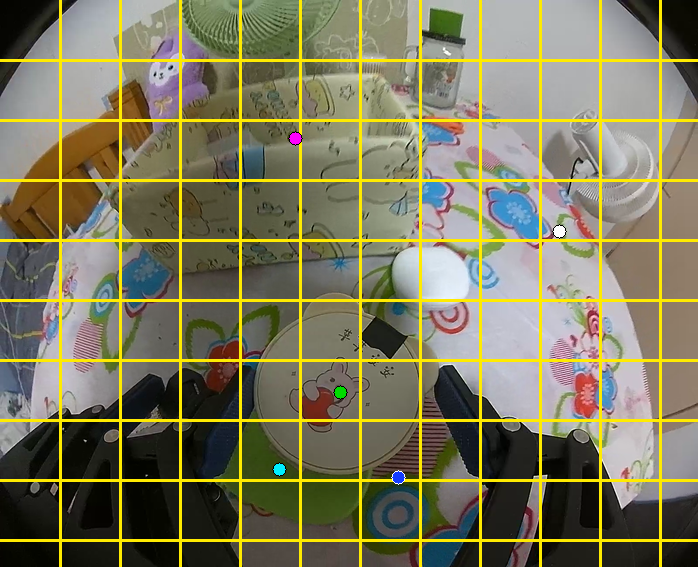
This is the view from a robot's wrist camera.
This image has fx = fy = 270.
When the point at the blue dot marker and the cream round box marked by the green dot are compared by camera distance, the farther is the point at the blue dot marker.
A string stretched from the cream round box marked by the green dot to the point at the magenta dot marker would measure 9.6 inches.
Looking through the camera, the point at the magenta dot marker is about 9.2 inches away.
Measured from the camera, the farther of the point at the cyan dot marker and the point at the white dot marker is the point at the white dot marker.
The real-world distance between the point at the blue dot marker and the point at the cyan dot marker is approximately 2.7 inches.
